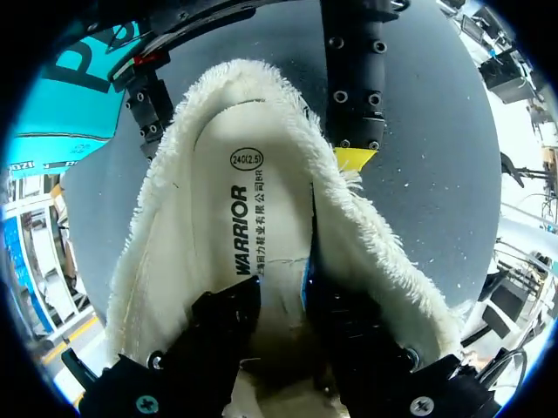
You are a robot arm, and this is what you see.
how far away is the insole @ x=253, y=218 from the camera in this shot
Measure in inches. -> 3.6 in
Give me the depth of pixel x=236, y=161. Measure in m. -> 0.087 m
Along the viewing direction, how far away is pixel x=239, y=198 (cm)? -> 8.9 cm
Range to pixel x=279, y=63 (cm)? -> 9.4 cm
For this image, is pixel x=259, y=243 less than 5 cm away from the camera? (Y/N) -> N
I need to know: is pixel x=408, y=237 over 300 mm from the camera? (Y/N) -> N
